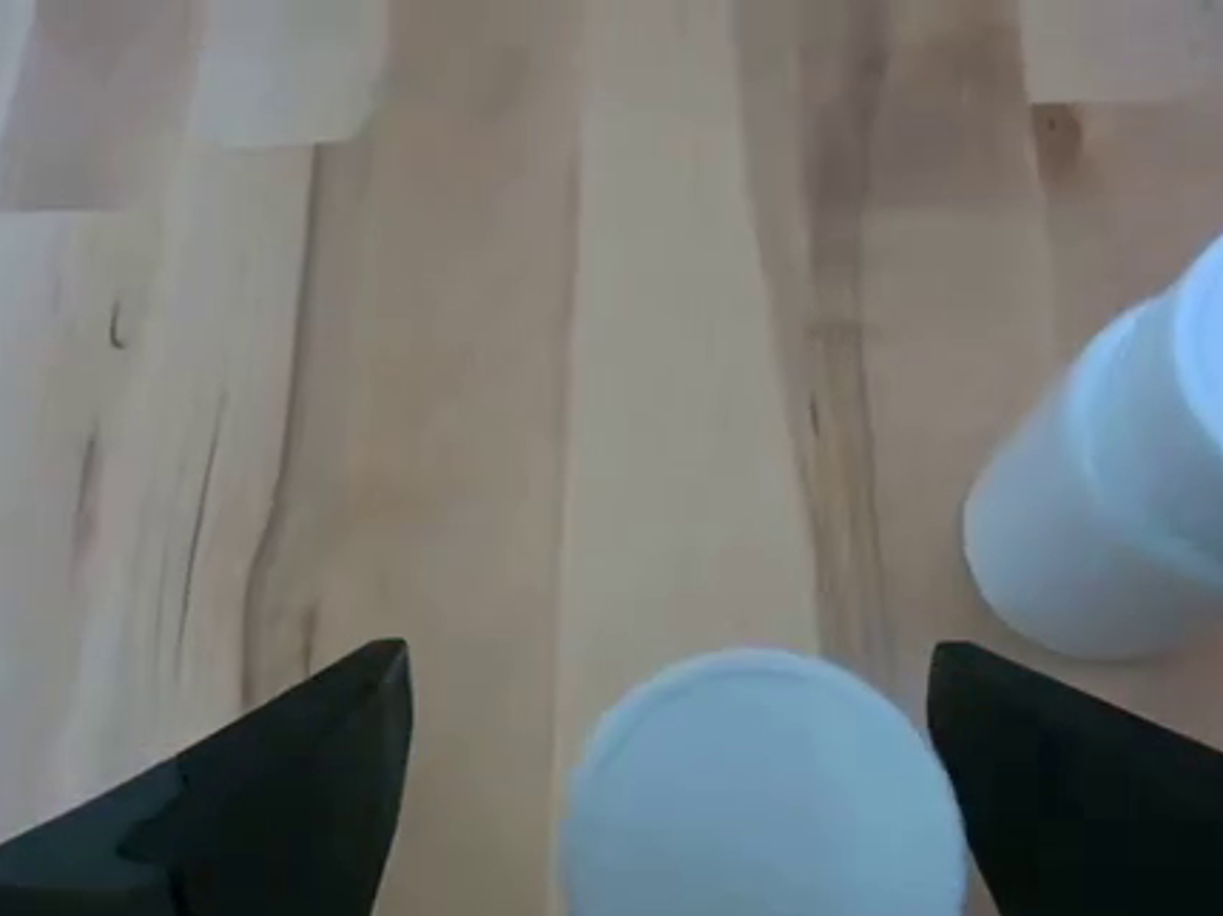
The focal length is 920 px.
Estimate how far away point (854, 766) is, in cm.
8.2
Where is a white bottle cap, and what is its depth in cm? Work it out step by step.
Location: (763, 851)
Opposite edges: (561, 837), (962, 837)
Size in the image = 962 - 561 = 401 px
True size ~ 3.5 cm
Depth = focal length * true size / size in the image = 920 * 3.5 / 401 = 8.0 cm
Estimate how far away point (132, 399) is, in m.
0.182
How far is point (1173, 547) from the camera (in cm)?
10.1
